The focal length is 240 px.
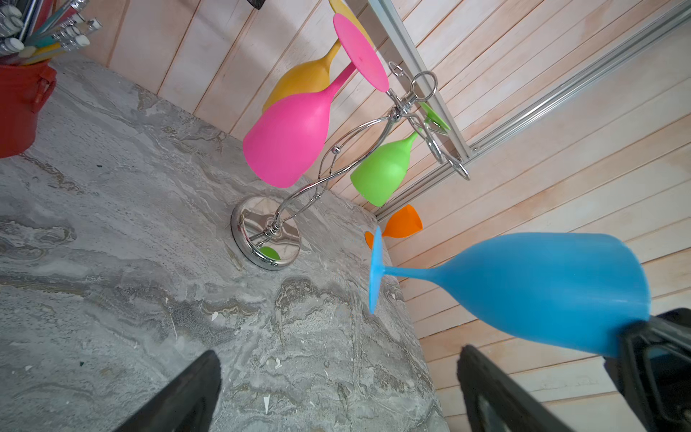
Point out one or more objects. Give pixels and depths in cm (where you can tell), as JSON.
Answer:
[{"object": "chrome rack", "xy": [267, 239], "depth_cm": 44.4}, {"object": "blue wine glass", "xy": [542, 284]}]

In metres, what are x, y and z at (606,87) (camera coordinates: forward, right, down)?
(0.652, 0.722, -0.341)

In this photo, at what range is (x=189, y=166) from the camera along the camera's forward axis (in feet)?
1.37

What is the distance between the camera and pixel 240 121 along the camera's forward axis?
550 mm

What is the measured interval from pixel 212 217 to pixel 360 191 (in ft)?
0.84

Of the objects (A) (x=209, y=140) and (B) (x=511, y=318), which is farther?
(A) (x=209, y=140)

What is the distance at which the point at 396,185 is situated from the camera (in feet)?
1.43

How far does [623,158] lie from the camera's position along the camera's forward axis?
1.986ft

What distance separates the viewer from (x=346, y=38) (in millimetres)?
209

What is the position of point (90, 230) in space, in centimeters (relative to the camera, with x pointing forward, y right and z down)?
(27.8, -28.5, 0.8)

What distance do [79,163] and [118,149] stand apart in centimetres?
5.3

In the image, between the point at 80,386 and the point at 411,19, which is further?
the point at 411,19

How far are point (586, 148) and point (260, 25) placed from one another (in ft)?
2.79

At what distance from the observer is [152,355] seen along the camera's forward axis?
0.873 ft

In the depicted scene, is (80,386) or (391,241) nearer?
(80,386)

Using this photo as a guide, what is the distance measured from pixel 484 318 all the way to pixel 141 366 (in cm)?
33.7

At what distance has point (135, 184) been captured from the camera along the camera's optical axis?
338 mm

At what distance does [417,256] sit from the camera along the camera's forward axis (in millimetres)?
883
